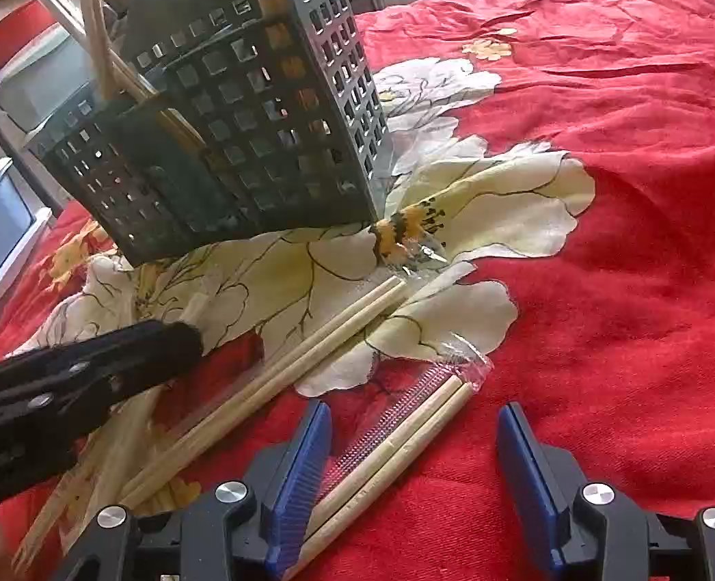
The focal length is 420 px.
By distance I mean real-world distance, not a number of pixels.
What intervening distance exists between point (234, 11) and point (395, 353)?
190 millimetres

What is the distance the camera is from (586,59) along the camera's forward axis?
0.219 m

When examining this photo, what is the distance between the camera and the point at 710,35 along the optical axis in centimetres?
19.8

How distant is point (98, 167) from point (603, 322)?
241 mm

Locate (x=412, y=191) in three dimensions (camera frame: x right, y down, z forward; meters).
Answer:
(0.025, -0.046, 0.189)

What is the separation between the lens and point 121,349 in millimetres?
126

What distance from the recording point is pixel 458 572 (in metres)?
0.090

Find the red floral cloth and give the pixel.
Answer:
(692, 270)

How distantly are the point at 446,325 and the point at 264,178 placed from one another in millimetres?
103

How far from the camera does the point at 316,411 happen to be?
112 mm

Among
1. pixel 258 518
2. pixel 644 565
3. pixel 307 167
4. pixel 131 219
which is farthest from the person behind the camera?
pixel 131 219

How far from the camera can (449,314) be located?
141 millimetres

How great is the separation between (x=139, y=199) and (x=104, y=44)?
87mm

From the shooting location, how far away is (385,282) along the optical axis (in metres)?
0.160

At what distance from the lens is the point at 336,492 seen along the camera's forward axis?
114 mm

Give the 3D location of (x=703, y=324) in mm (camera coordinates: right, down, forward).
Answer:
(112, 10, 103)

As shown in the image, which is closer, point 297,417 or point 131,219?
point 297,417

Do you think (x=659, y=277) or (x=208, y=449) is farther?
(x=208, y=449)
